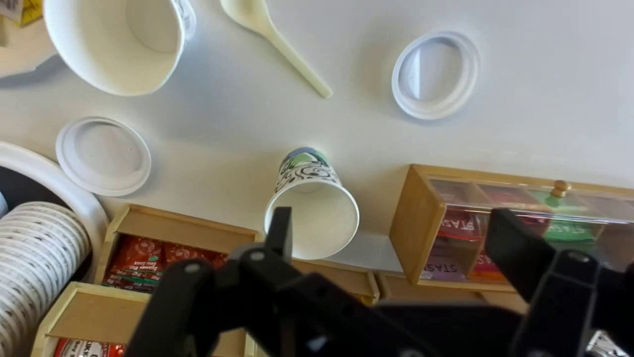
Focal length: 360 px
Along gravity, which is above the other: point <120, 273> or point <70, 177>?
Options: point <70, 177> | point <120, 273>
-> point <120, 273>
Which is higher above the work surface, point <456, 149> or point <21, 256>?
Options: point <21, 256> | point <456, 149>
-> point <21, 256>
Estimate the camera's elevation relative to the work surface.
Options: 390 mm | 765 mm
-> 390 mm
